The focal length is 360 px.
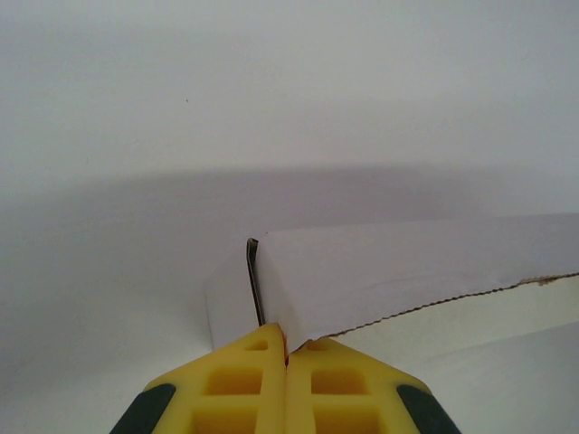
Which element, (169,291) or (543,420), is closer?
(169,291)

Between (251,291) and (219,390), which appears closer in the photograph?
(219,390)

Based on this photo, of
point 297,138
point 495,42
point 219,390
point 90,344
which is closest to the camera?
point 219,390

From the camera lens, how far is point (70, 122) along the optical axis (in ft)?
0.586

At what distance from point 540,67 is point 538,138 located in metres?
0.081

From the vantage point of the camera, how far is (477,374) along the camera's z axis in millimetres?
222

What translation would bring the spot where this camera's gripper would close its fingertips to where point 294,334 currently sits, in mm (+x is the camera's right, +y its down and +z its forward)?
(0, -7, -11)

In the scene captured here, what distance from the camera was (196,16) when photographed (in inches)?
8.61

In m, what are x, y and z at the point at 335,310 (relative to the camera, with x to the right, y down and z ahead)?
(0.012, 0.023, 0.085)

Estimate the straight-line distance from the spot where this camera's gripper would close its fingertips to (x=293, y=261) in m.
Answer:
0.023

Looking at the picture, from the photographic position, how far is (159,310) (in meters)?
0.172

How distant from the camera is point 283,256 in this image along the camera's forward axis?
10.3cm

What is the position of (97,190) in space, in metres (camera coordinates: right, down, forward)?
(-0.094, -0.013, 0.176)

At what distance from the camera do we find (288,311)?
0.286 ft

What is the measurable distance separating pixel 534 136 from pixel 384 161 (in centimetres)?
16.6

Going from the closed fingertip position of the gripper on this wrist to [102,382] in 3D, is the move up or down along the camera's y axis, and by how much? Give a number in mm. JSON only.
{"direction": "down", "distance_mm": 39}

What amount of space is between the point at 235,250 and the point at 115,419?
9.4 cm

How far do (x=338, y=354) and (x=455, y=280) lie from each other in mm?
53

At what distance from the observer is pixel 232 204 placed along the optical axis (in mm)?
198

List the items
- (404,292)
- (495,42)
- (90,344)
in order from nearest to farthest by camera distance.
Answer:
(404,292), (90,344), (495,42)

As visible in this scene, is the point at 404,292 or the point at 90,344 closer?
the point at 404,292

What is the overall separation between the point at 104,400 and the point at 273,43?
223 mm

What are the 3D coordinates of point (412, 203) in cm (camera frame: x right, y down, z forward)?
(8.7, -0.9, 24.3)

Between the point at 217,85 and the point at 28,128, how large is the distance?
3.97 inches

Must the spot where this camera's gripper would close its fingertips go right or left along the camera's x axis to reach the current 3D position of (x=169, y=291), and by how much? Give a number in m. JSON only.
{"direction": "left", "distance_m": 0.060}

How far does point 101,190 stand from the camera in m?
0.176

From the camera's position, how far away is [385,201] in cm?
23.5
